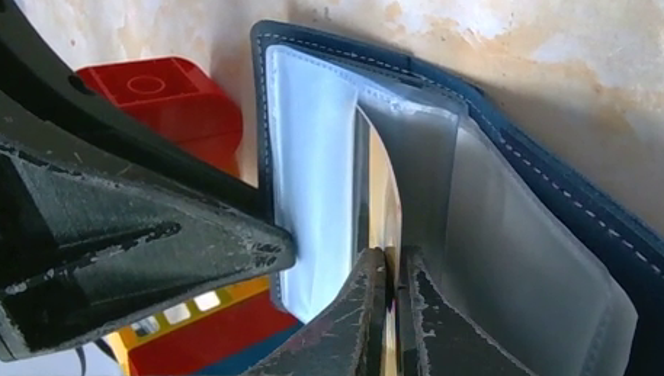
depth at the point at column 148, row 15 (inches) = 12
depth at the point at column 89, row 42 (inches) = 17
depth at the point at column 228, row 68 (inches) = 10
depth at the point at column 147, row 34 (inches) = 13
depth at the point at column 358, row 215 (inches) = 7
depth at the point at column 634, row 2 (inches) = 4
